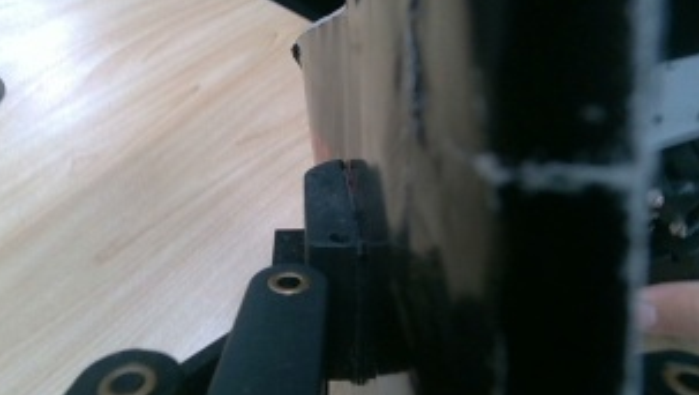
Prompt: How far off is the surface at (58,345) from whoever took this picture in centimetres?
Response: around 22.0 cm

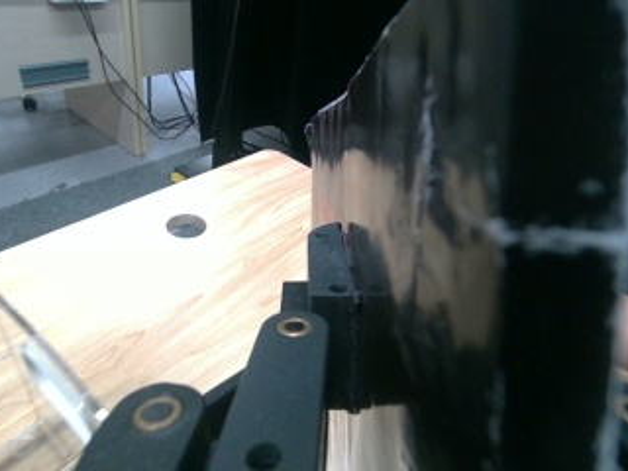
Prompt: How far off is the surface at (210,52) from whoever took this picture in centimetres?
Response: around 142.2 cm

